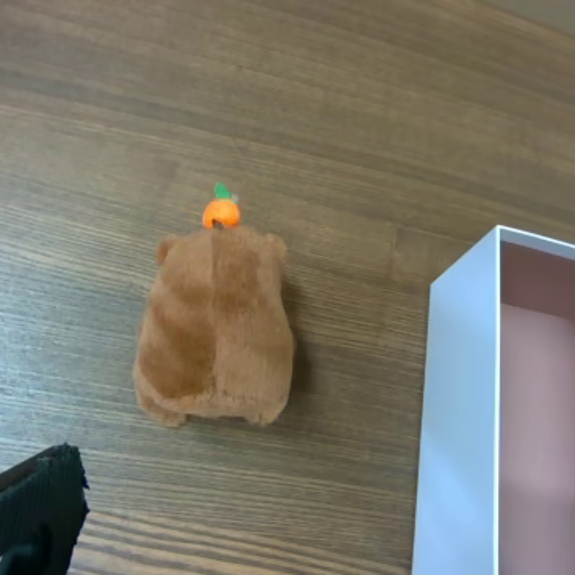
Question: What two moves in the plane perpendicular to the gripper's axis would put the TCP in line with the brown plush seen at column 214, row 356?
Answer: Move 54 millimetres to the left and 59 millimetres down.

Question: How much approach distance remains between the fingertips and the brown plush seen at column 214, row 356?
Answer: 127 millimetres in the pointing direction.

